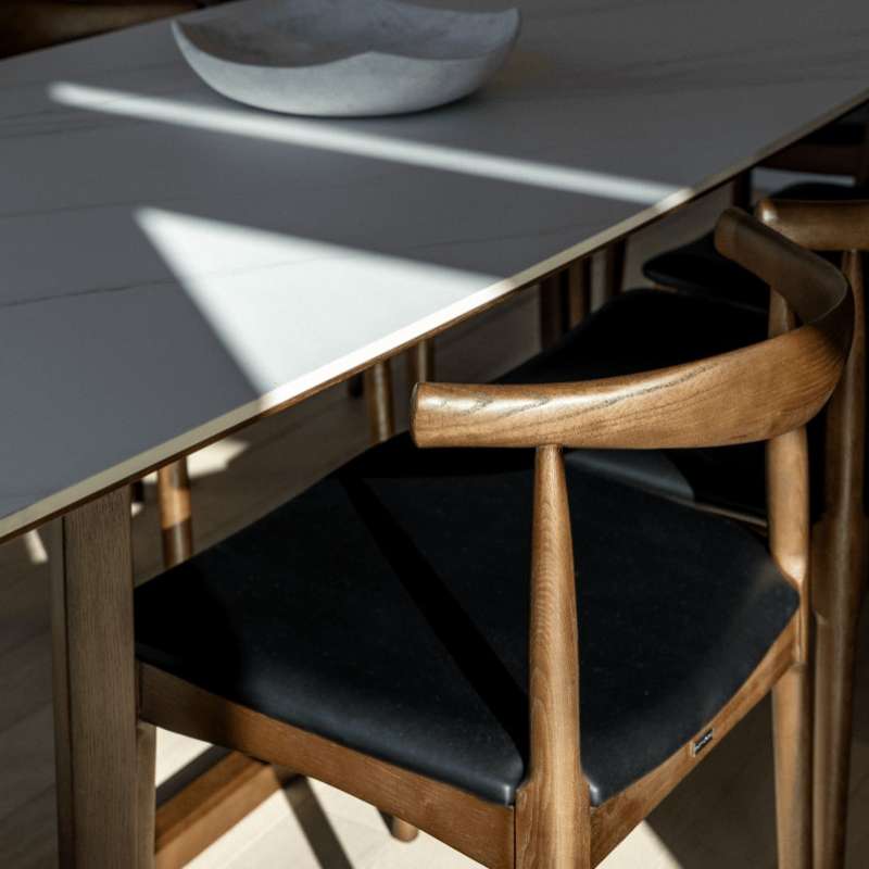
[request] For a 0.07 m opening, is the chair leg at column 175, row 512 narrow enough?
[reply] Yep.
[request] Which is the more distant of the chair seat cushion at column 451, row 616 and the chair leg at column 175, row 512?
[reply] The chair leg.
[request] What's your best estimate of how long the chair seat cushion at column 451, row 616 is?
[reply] 0.56 m.
